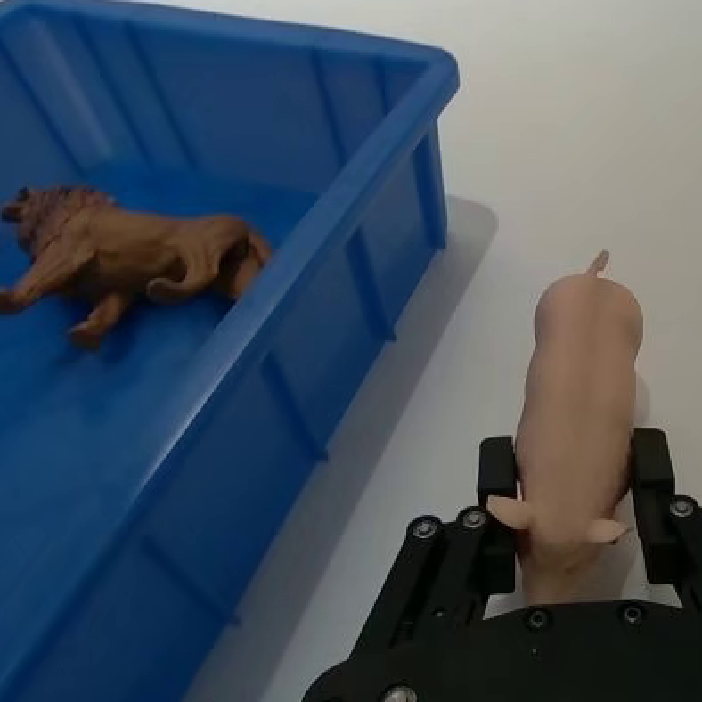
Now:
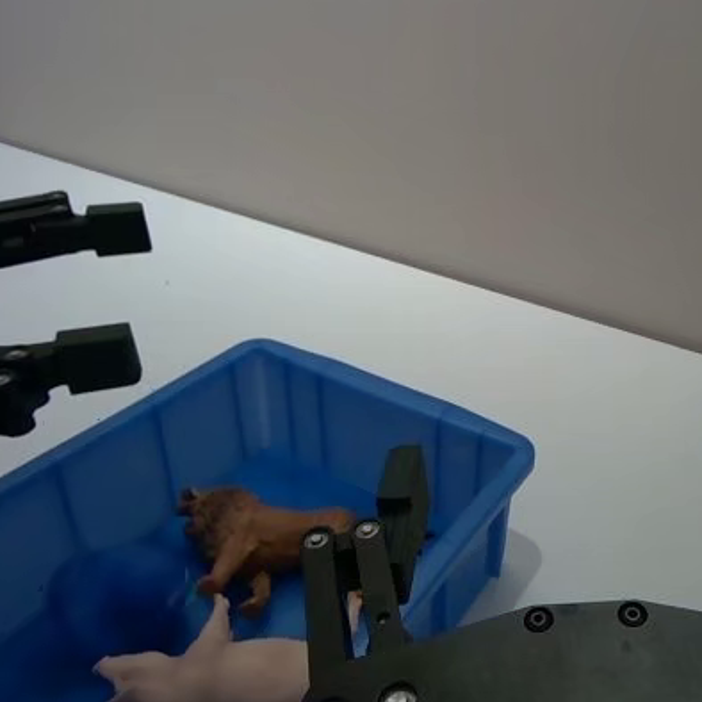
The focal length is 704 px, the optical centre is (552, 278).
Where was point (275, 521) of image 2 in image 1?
[118, 225]
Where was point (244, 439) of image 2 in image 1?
[69, 146]
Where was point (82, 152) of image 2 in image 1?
out of view
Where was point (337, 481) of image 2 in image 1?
[214, 180]
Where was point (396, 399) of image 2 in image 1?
[247, 34]
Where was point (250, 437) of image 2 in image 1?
[76, 143]
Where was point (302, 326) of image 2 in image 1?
hidden
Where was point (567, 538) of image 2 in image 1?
[526, 195]
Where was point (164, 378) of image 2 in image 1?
out of view
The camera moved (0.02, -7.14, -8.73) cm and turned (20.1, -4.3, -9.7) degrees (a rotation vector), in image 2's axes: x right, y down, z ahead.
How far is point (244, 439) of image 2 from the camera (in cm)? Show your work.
In image 1: (69, 146)
Lens distortion: too large to triangulate
Depth by eye: about 39.1 cm
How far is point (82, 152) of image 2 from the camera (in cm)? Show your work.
In image 1: out of view, so can't triangulate
Depth by eye: about 77.0 cm
